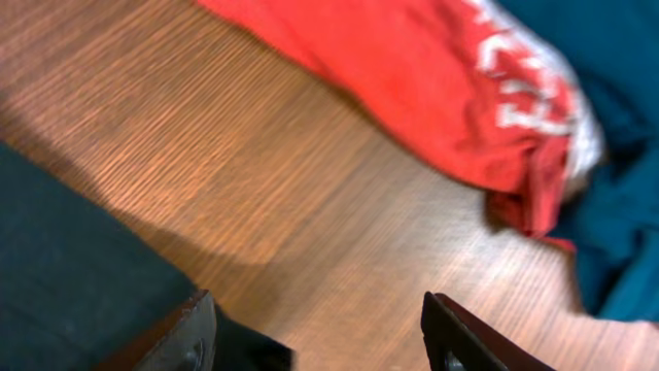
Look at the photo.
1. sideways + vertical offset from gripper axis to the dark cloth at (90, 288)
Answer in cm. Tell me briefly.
The gripper should go 10.6 centimeters left and 3.3 centimeters down.
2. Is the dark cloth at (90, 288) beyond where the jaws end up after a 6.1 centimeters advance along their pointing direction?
No
